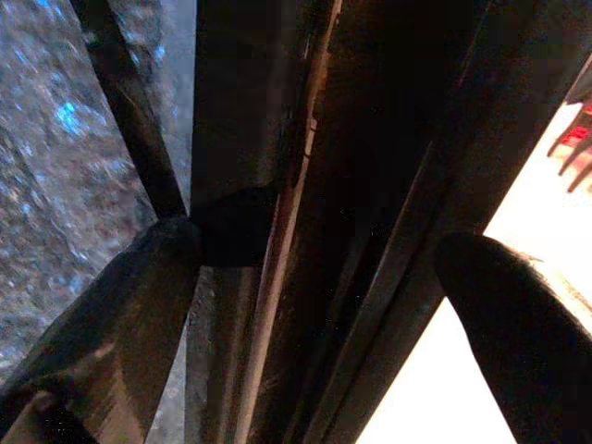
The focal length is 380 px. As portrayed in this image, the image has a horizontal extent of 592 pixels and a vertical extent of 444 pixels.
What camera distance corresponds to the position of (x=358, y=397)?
0.16m

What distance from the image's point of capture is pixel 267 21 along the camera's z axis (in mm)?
71

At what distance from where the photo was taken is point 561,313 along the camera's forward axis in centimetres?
6.3

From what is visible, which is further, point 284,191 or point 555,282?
point 284,191

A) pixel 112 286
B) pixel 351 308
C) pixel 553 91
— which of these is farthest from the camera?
pixel 351 308

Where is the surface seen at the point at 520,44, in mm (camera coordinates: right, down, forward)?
(50, -39, 82)

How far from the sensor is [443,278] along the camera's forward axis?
0.10 meters

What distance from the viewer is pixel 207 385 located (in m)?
0.14

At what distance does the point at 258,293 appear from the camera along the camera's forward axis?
11.0cm

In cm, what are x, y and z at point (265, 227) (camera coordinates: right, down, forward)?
(-0.8, 0.2, 9.5)

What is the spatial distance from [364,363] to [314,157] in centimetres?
8.9

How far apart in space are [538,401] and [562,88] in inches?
2.67

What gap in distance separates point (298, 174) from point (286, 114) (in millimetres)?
25

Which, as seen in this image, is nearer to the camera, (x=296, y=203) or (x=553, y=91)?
(x=553, y=91)

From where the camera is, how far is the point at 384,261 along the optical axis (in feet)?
0.39

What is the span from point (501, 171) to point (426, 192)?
1.9 centimetres

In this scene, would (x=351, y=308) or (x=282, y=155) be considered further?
(x=351, y=308)

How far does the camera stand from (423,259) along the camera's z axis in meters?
0.12

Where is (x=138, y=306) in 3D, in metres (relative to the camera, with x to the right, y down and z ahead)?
(-0.026, 0.015, 0.062)

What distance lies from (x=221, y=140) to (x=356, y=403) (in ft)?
0.43

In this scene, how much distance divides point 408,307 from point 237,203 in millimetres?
73

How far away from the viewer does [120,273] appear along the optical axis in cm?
6.8

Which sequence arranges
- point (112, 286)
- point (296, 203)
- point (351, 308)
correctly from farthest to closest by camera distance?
point (351, 308)
point (296, 203)
point (112, 286)
